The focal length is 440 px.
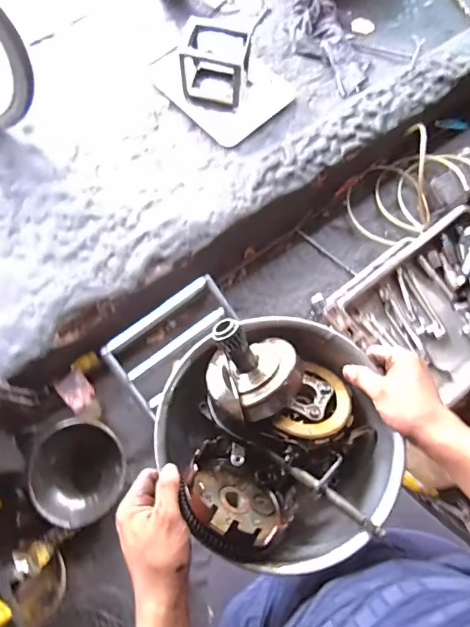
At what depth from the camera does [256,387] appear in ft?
1.57

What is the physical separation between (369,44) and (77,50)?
112.3 centimetres

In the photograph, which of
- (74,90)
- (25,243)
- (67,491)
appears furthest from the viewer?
(74,90)

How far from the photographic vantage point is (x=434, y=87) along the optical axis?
161.0 cm

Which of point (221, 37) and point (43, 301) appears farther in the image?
point (221, 37)

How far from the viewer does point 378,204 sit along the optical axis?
1.67m

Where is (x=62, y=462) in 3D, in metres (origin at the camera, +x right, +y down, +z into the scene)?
(-0.513, 0.443, 1.322)

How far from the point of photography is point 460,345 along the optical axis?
1.11 meters

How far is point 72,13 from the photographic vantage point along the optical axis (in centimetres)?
179.9

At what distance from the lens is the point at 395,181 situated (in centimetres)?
166.8

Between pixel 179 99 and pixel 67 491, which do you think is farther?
pixel 179 99

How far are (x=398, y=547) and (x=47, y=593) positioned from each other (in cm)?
114.7

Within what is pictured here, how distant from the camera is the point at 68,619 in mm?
1075

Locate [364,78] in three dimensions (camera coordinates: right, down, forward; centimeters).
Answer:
(47.0, -85.1, 161.0)

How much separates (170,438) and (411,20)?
1.95 m

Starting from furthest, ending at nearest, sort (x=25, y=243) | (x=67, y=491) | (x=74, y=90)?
(x=74, y=90)
(x=25, y=243)
(x=67, y=491)

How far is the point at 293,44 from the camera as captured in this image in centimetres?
169.9

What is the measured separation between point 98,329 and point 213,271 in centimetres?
44.5

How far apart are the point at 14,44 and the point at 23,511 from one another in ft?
4.45

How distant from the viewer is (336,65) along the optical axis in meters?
1.64

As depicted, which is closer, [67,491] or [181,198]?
[67,491]

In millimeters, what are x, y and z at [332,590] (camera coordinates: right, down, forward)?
(91, 260, 417)

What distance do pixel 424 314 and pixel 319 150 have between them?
0.71 m
